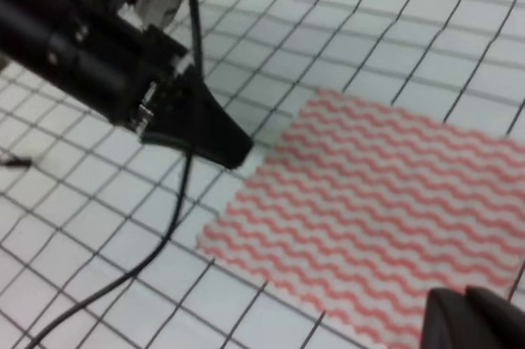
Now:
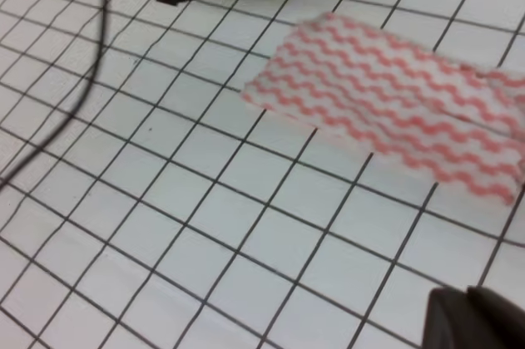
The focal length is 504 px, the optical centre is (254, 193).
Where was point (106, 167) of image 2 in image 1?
[136, 207]
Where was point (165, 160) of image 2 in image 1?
[193, 203]
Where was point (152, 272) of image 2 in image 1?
[178, 308]
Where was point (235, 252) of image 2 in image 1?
[258, 292]
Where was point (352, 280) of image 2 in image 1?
[371, 324]
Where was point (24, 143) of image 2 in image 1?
[58, 182]
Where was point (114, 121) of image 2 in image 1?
[145, 165]
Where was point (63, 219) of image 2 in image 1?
[93, 255]
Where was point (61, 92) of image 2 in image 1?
[95, 136]
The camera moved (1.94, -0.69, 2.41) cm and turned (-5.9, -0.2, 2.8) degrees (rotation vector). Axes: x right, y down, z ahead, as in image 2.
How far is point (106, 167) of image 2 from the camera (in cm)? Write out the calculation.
Match in image 1: (136, 207)
Lens distortion: small
Corrected for the turn = (136, 207) rotated by (5.9, 0.2, -2.8) degrees = (137, 161)
Parallax in x = 137 − 106 = 31 px
Pixels from centre = 137 − 254 = -117 px
Depth = (focal length × move right − pixels from centre × move ahead) / parallax = (504 × 1.94 − (-117) × 2.41) / 31 = (977.76 − (-281.97)) / 31 = 1259.73 / 31 = 40.6 cm
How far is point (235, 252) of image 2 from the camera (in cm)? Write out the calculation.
Match in image 1: (258, 292)
Lens distortion: small
Corrected for the turn = (258, 292) rotated by (5.9, 0.2, -2.8) degrees = (263, 239)
Parallax in x = 263 − 235 = 28 px
Pixels from centre = 263 − 254 = 9 px
Depth = (focal length × move right − pixels from centre × move ahead) / parallax = (504 × 1.94 − 9 × 2.41) / 28 = (977.76 − 21.69) / 28 = 956.07 / 28 = 34.1 cm
